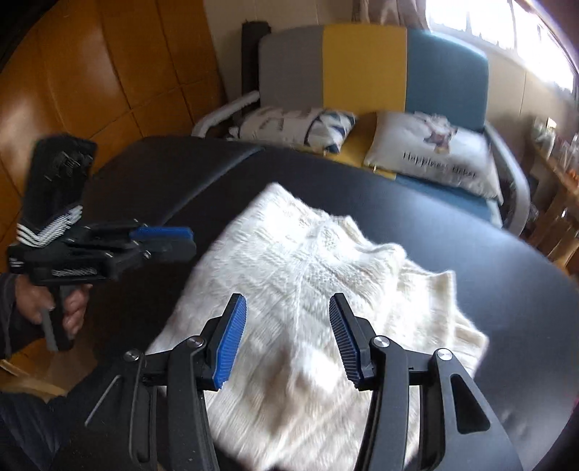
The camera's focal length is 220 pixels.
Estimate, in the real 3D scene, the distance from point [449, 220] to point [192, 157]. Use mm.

About 619 mm.

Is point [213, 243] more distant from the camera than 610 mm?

Nope

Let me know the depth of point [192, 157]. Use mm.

It's about 550 mm away.

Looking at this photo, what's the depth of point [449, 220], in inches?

I'd estimate 11.2 in.

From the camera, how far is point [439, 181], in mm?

I'd estimate 591 mm.

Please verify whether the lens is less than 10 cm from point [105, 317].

Nope

